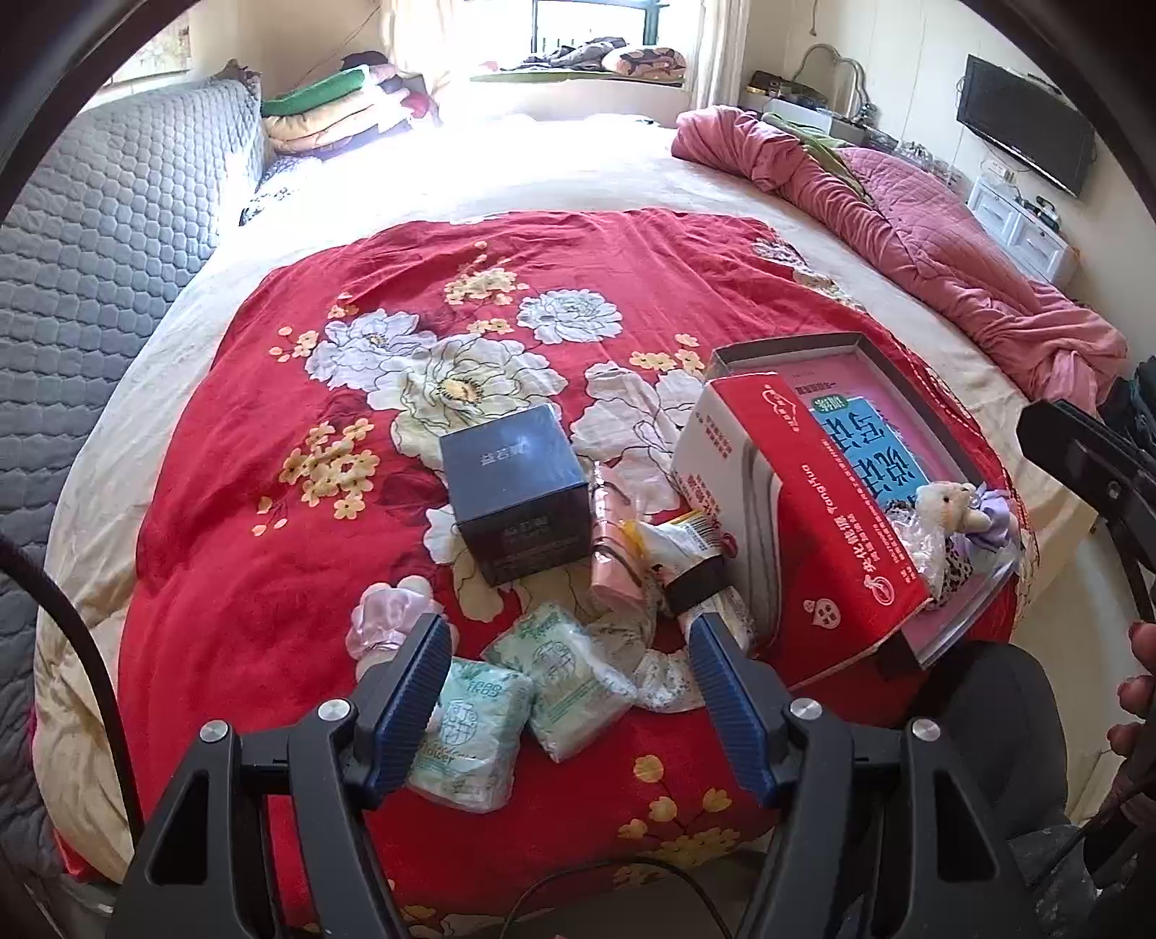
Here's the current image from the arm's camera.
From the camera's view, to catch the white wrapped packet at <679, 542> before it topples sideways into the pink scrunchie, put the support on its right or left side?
Left

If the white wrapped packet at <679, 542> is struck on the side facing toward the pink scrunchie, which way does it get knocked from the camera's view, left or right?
Right

